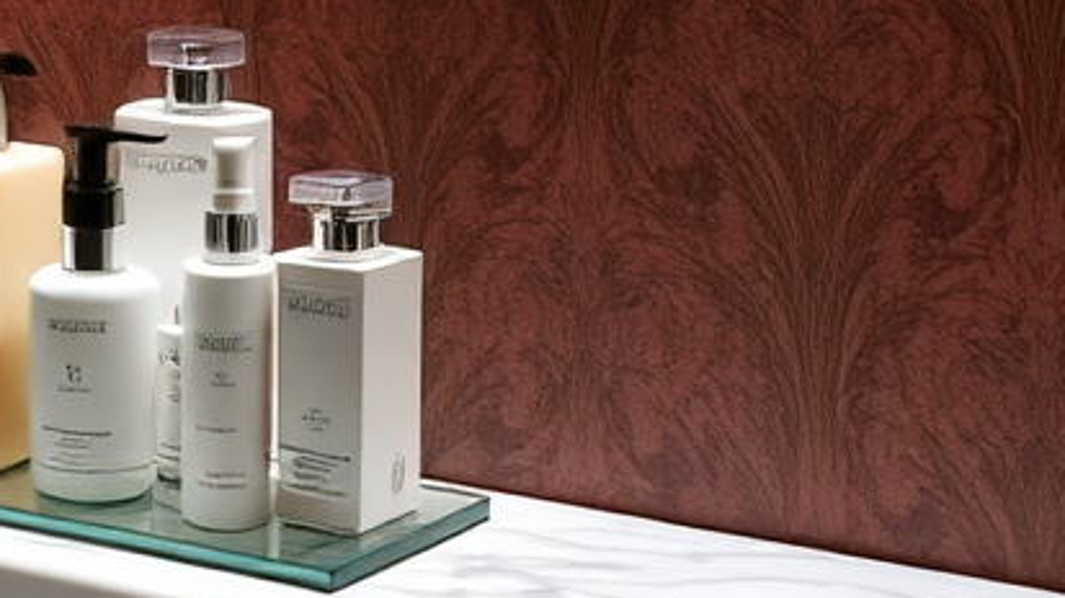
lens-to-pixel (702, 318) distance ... 1.8 meters.
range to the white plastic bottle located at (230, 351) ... 1.7 meters.
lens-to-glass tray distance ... 1.7 meters.
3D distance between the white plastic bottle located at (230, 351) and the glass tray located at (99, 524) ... 0.1 meters.
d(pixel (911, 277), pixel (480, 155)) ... 0.2 meters.
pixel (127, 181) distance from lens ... 1.8 meters.
